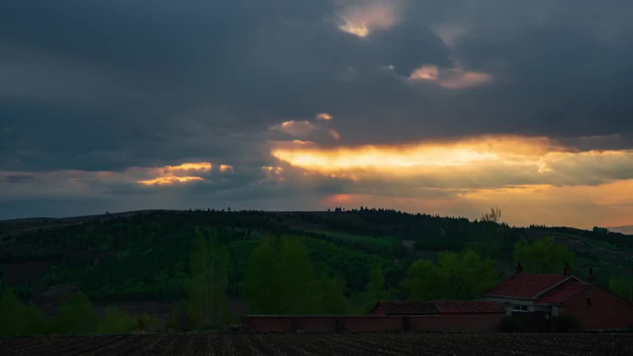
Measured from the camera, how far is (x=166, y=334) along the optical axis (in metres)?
53.2

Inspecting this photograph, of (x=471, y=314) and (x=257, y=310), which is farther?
(x=257, y=310)

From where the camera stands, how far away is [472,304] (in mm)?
62562

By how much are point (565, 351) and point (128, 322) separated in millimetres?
56601

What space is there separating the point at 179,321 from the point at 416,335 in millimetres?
30663

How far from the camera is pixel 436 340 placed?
46.9 meters

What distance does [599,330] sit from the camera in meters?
62.3

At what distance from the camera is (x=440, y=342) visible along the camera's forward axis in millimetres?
45219

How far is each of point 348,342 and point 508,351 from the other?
12210mm

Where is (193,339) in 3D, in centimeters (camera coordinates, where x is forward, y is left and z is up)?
(4897, 1037, -1362)

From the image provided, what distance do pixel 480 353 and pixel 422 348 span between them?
4.29 meters

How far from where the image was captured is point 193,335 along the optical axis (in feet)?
173

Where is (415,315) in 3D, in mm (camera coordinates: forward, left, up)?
(58781, -10042, -13949)

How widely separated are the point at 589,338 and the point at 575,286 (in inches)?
597

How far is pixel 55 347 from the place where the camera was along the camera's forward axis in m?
43.1

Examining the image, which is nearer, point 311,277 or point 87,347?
point 87,347

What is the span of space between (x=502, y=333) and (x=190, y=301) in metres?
40.5

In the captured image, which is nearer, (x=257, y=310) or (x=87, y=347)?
(x=87, y=347)

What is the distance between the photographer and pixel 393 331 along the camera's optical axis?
5719cm

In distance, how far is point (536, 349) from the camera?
133 feet

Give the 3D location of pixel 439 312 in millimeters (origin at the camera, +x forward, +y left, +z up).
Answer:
(60344, -12777, -14011)

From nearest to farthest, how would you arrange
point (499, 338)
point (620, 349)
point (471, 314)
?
point (620, 349), point (499, 338), point (471, 314)

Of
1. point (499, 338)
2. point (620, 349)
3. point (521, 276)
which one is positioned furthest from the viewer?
point (521, 276)
